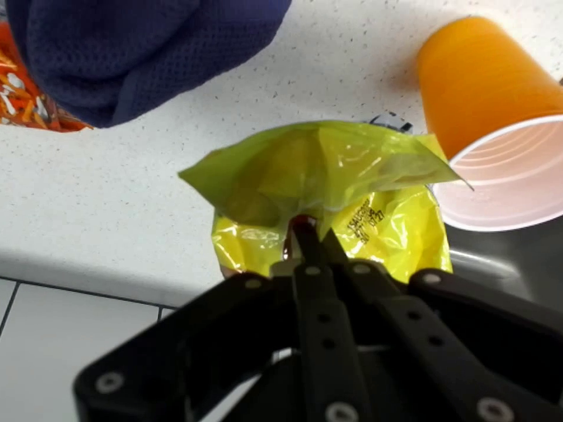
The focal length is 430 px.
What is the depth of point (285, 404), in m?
0.082
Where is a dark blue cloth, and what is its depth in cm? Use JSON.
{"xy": [117, 53], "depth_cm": 22.1}
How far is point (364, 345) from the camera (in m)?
0.106
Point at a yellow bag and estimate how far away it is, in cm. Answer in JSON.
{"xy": [341, 172], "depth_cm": 15.0}
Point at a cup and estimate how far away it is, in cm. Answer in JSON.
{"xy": [519, 104], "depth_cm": 22.5}
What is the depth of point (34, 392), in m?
0.536
